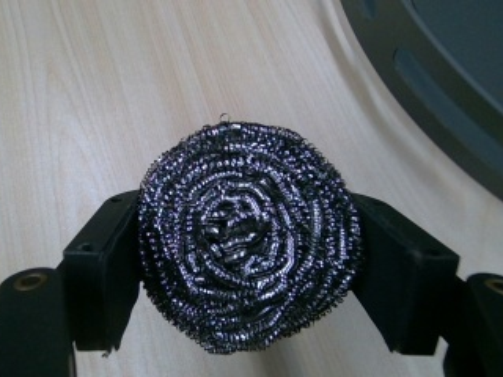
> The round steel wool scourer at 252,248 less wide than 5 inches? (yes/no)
yes
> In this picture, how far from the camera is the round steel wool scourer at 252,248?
7.0 centimetres from the camera.
